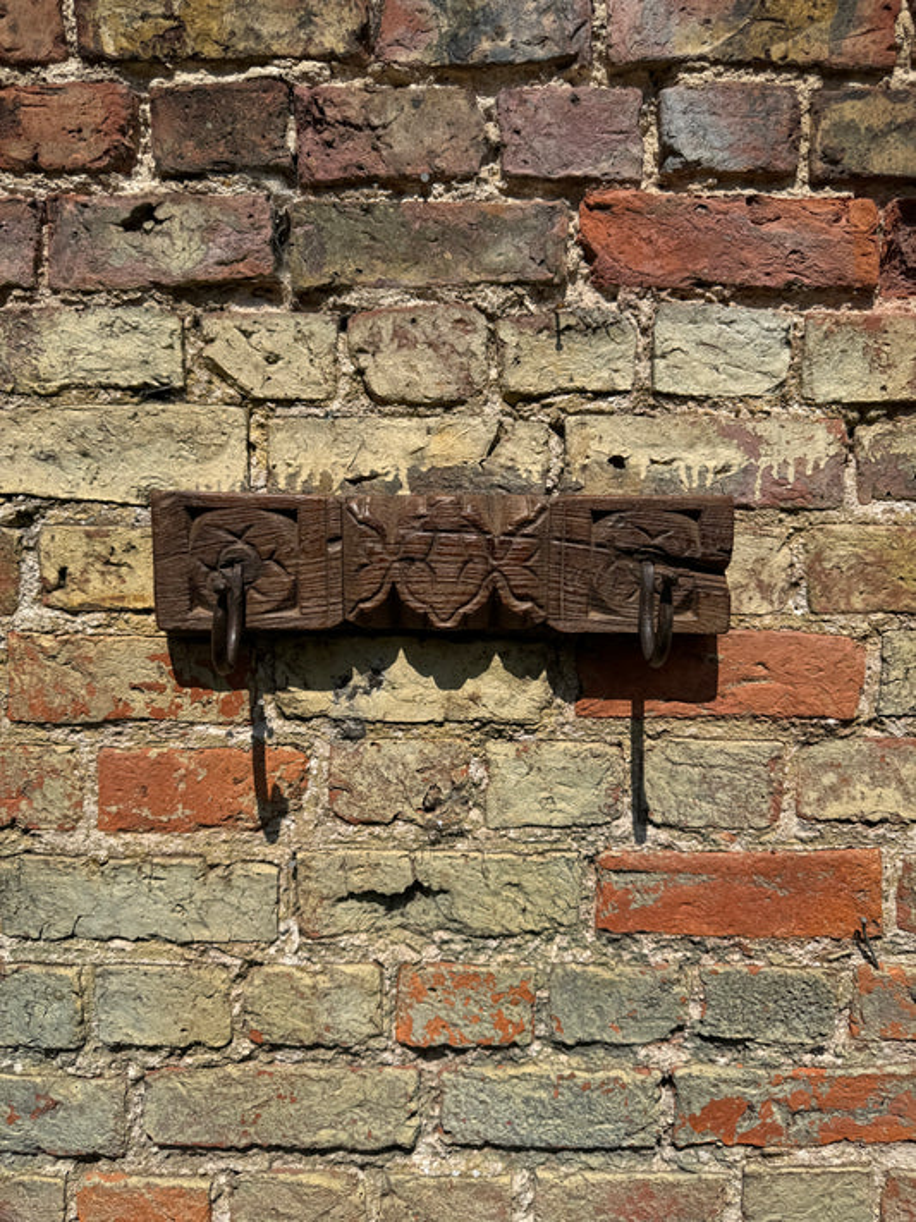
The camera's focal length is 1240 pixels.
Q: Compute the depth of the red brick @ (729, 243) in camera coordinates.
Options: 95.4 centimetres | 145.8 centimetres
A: 95.4 centimetres
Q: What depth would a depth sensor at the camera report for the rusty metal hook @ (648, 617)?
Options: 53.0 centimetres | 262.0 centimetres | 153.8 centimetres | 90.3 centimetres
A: 90.3 centimetres
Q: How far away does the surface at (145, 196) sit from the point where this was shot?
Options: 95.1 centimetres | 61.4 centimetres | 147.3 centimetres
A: 95.1 centimetres
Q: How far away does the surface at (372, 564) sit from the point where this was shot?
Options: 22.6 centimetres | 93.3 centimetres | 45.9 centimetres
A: 93.3 centimetres
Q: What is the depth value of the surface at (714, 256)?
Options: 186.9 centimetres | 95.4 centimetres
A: 95.4 centimetres
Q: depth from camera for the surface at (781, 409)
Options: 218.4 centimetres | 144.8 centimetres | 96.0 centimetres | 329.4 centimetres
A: 96.0 centimetres
